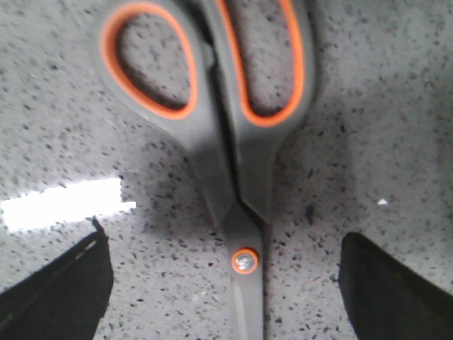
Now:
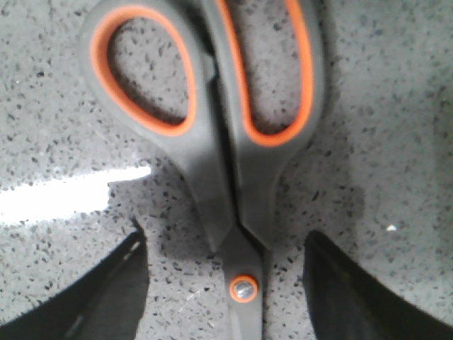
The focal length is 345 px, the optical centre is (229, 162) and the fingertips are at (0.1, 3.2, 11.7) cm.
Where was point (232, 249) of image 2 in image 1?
[233, 224]
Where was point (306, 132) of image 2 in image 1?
[298, 112]
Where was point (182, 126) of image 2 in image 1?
[184, 110]
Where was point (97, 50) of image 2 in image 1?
[106, 44]
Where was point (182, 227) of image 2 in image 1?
[187, 206]
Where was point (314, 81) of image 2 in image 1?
[305, 65]
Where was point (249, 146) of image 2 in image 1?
[246, 127]
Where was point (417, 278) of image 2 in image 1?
[409, 249]
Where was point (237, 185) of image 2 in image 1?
[236, 164]
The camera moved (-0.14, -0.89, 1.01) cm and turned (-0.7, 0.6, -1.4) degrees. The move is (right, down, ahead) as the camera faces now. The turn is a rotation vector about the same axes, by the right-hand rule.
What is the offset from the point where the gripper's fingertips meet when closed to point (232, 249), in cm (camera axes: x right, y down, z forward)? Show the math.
Same point in image 1: (233, 224)
Lens distortion: small
Corrected for the turn = (233, 224) rotated by (0.7, -0.6, 1.4) degrees = (228, 220)
Parallax in y = 220 - 249 = -29 px
Pixels from centre = 220 - 162 = 58 px
Depth = (focal length * move down - pixels from centre * move ahead) / parallax = (345 * (-0.89) - 58 * 1.01) / (-29) = (-307.05 - 58.58) / (-29) = -365.63 / (-29) = 12.6 cm
Right of the camera = (x - centre x) * depth / focal length = (232 - 229) * 12.6 / 345 = 0.1 cm
Down from the camera = (y - centre y) * depth / focal length = (249 - 162) * 12.6 / 345 = 3.2 cm
Offset = (right, down, depth) - fingertips = (0.1, 3.2, 12.6) - (0.1, 3.2, 11.7) = (0.0, 0.0, 0.9) cm
If I closed now, would that point be between the fingertips? maybe
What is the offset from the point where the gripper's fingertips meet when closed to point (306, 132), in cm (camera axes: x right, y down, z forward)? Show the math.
Same point in image 1: (298, 112)
Lens distortion: small
Corrected for the turn = (298, 112) rotated by (0.7, -0.6, 1.4) degrees = (296, 109)
Parallax in y = 109 - 132 = -23 px
Pixels from centre = 109 - 162 = -53 px
Depth = (focal length * move down - pixels from centre * move ahead) / parallax = (345 * (-0.89) - (-53) * 1.01) / (-23) = (-307.05 - (-53.53)) / (-23) = -253.52 / (-23) = 11.0 cm
Right of the camera = (x - centre x) * depth / focal length = (306 - 229) * 11.0 / 345 = 2.5 cm
Down from the camera = (y - centre y) * depth / focal length = (132 - 162) * 11.0 / 345 = -1.0 cm
Offset = (right, down, depth) - fingertips = (2.5, -1.0, 11.0) - (0.1, 3.2, 11.7) = (2.4, -4.2, -0.7) cm
If I closed now, would that point be between the fingertips? no
